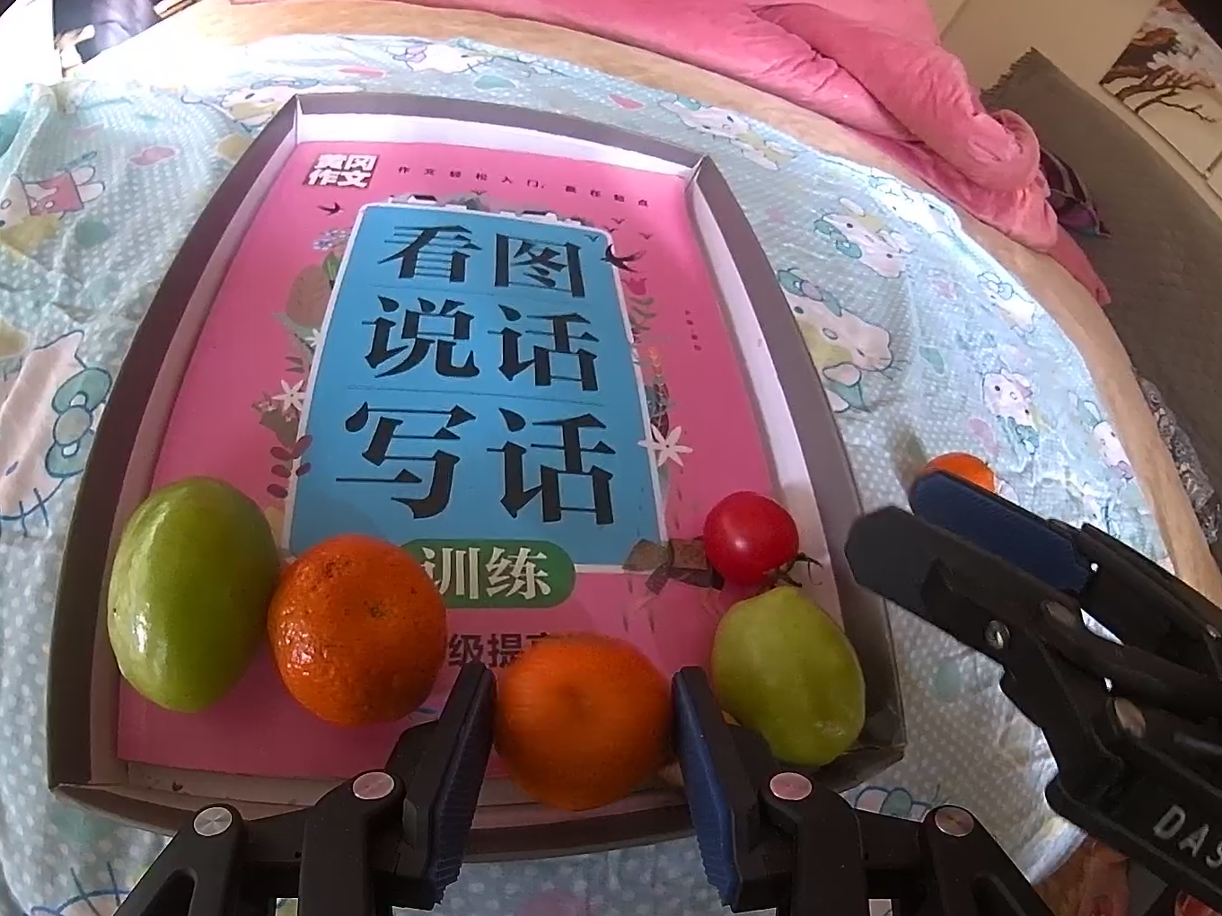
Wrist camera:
The breadth of the orange is about 35 mm.
